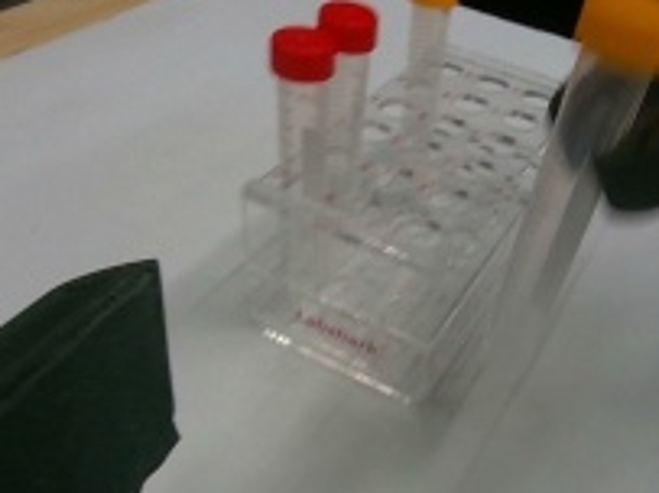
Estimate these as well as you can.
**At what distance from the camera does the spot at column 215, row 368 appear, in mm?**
Roughly 288 millimeters from the viewpoint.

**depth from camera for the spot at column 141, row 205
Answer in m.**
About 0.365 meters from the camera.

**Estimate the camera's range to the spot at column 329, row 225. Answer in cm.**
Estimated at 24.6 centimeters.

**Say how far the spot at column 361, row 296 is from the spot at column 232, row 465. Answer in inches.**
It's about 3.0 inches.

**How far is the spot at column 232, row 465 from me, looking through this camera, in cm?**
It's roughly 25.4 centimeters from the lens.

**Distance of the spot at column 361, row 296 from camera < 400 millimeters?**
Yes.

